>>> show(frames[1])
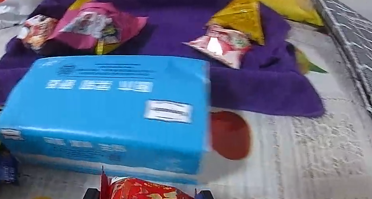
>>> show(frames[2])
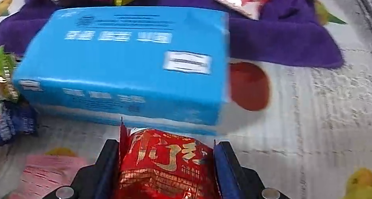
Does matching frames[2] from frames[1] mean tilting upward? no
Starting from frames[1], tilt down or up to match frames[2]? down
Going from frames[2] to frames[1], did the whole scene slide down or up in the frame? down
